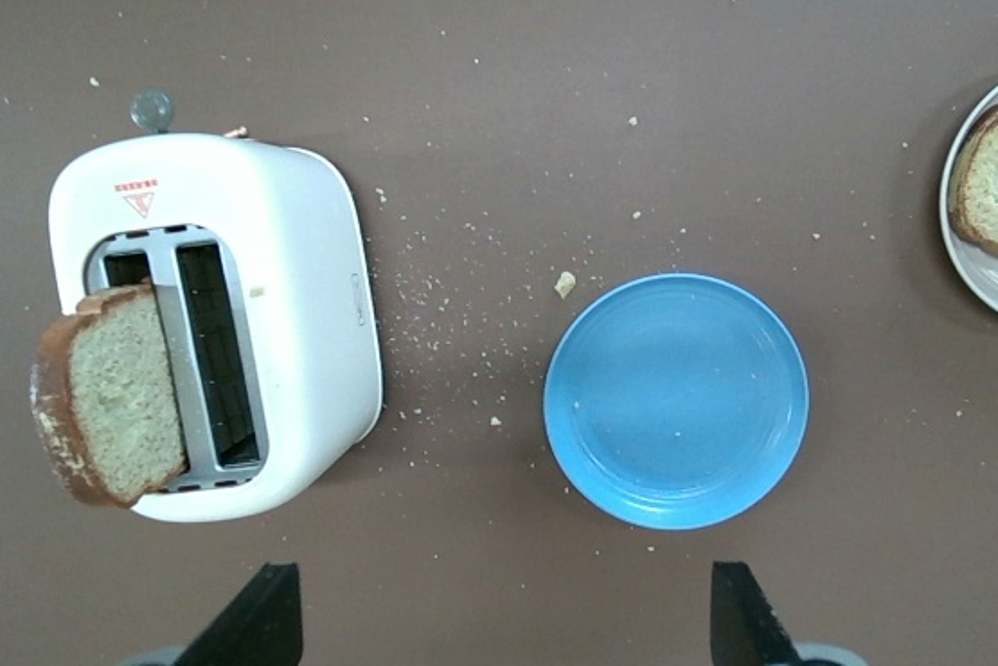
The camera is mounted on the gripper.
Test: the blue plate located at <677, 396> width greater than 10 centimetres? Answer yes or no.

yes

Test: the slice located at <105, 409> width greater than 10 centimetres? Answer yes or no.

no

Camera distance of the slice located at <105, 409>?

33.9 centimetres

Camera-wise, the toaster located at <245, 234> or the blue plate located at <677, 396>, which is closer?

the toaster

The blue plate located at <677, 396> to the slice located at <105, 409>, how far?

37.7 centimetres

